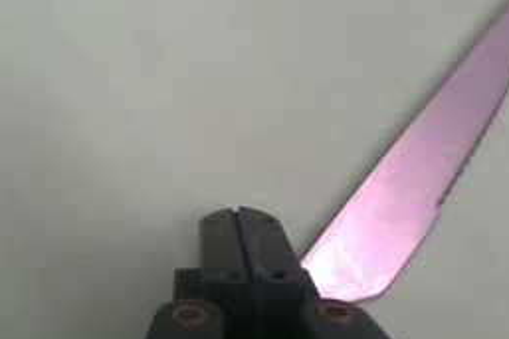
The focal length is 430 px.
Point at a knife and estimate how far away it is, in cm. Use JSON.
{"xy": [363, 248], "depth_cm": 11.2}
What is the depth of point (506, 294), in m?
0.109
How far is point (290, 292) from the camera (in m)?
0.075
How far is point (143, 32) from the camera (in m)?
0.122
